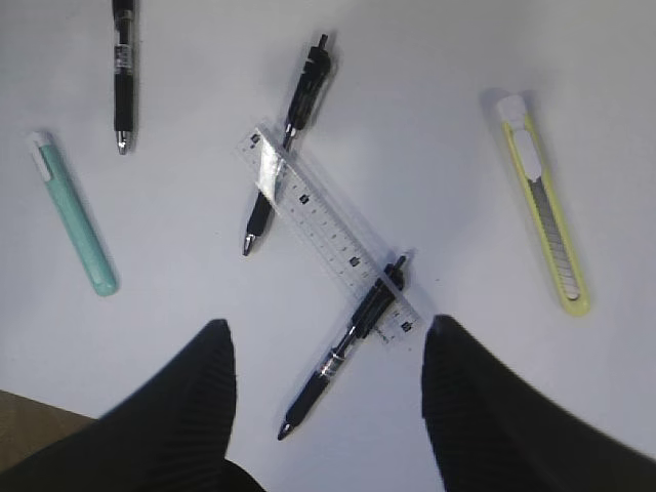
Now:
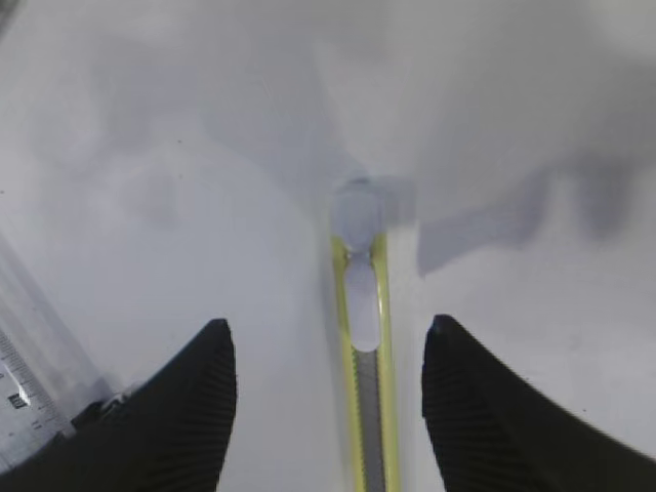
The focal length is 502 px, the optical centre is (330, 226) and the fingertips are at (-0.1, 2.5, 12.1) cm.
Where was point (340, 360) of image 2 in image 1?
[520, 188]
